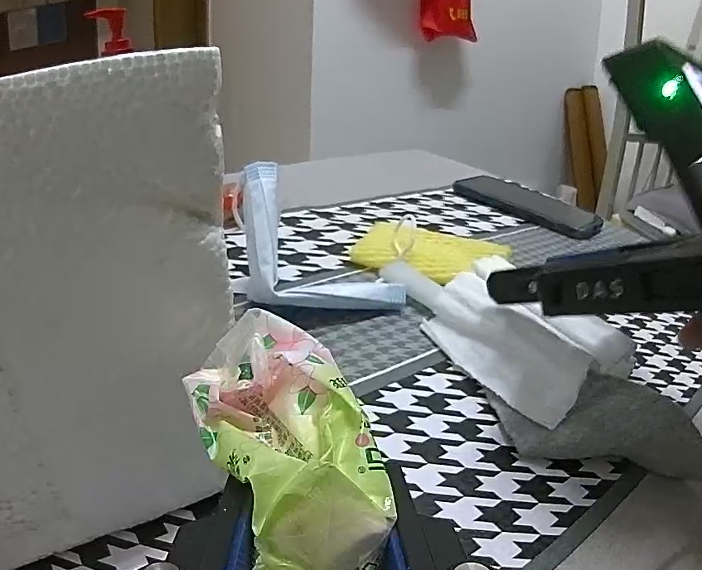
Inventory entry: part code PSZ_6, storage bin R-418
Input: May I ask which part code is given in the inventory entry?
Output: PSZ_6
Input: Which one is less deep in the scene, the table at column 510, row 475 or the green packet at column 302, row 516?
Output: The green packet
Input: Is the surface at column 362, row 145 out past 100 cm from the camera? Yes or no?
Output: Yes
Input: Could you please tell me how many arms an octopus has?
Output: Eight arms
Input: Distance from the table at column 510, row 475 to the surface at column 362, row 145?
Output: ~149.5 cm
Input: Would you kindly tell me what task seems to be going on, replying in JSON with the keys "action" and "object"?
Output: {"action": "gripping or handling", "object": "green and pink plastic packet"}
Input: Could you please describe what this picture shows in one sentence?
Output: A gripper at the bottom of the view holds a green and pink floral plastic packet over a table with a mask, a yellow net-like item, cloths and a phone-like dark object, while a white foam board stands on the left.
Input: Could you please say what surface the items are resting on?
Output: They are on a table with a black-and-white houndstooth pattern and grey bands.
